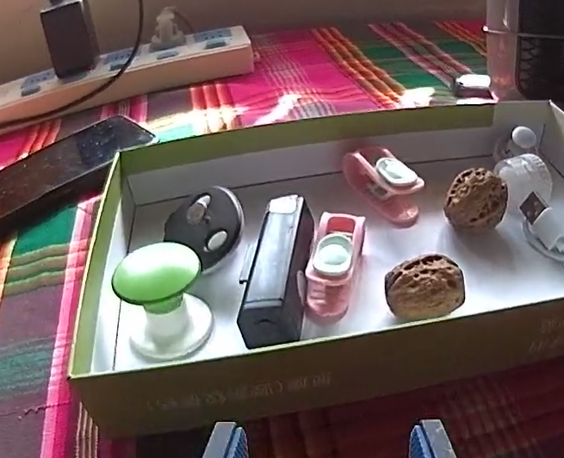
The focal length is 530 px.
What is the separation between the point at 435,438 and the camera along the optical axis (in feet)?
0.331

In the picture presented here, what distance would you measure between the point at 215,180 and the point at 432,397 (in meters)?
0.160

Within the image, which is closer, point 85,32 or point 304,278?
point 304,278

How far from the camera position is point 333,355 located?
0.153 m

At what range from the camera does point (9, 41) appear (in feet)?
1.753

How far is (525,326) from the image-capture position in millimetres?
160

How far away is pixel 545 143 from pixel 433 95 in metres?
0.110

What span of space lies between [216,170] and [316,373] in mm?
145

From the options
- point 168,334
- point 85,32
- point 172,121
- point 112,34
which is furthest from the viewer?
point 112,34

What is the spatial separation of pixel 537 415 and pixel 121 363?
0.505ft

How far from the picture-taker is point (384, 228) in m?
0.245

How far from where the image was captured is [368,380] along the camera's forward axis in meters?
0.164

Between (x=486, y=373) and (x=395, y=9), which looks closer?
(x=486, y=373)

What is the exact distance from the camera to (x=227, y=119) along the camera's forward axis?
0.359 m

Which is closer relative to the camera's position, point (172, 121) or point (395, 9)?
point (172, 121)

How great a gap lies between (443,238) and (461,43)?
33.0 cm

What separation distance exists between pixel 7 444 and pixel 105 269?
3.17 inches

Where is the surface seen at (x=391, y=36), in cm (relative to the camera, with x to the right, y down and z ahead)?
(10.7, -19.8, 50.9)

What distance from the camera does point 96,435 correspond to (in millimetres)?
171

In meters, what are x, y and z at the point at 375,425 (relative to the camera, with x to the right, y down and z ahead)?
(0.031, 0.064, 0.164)

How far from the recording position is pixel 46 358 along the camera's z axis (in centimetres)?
20.3

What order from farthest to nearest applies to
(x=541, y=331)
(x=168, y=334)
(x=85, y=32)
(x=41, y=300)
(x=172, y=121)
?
(x=85, y=32) → (x=172, y=121) → (x=41, y=300) → (x=168, y=334) → (x=541, y=331)

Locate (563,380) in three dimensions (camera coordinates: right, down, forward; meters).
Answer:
(0.102, 0.053, 0.168)
